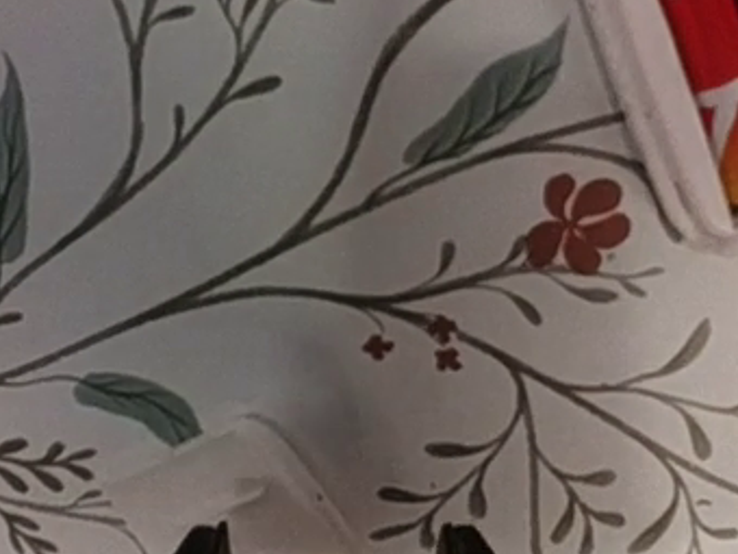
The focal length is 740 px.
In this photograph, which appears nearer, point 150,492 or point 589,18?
point 589,18

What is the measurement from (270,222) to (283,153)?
0.010 m

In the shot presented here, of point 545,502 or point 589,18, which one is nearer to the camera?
point 589,18

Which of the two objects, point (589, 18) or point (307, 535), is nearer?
point (589, 18)

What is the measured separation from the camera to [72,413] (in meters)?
0.115

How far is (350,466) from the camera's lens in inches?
4.52

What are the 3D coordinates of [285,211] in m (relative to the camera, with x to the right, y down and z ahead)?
(-0.012, -0.009, 0.104)

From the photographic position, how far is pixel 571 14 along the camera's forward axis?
0.313ft

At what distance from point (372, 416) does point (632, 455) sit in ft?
0.140

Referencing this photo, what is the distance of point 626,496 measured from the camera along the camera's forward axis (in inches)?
4.53

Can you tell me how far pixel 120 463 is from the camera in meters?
0.117

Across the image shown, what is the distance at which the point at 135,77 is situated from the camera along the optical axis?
0.100m

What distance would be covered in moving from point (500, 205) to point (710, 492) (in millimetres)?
63

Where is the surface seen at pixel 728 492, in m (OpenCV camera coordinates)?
(0.061, 0.038, 0.115)

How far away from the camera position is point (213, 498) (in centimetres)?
11.8

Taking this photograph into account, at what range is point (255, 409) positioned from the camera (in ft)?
0.370

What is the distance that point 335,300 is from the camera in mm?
108

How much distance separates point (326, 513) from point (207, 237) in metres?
0.049

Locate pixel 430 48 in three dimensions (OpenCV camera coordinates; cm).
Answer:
(0.9, -3.1, 9.8)
